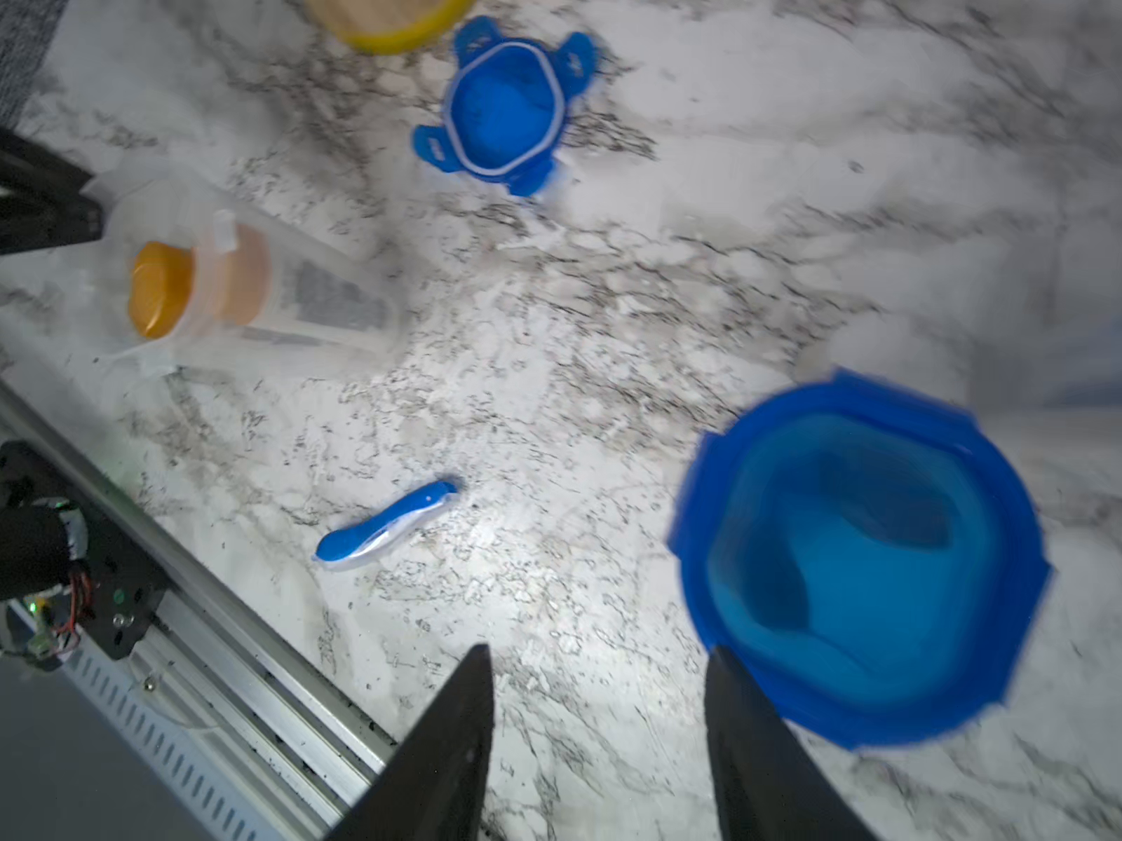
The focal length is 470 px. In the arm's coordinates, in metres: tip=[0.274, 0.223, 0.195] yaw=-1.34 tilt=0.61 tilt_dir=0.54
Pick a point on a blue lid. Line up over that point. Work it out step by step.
Blue lid: at (516, 83)
Spot straight below the gripper: (668, 540)
Offset right in the picture ≈ -0.098 m
Offset up in the picture ≈ 0.275 m
Picture right, in the arm's axes = (cos(yaw), sin(yaw)) = (cos(-1.34), sin(-1.34)) = (0.229, -0.973)
Picture up, in the arm's axes = (-sin(yaw), cos(yaw)) = (0.973, 0.229)
Move = offset right × picture right + offset up × picture up = -0.098 × (0.229, -0.973) + 0.275 × (0.973, 0.229) = (0.245, 0.158) m
Goal = tip + move = (0.274, 0.223) + (0.245, 0.158) = (0.519, 0.381) m
Length of the move = √(0.245² + 0.158²) = 0.292 m
Lined up before moving (within 0.02 m)? 0.292 ≥ 0.02, so no
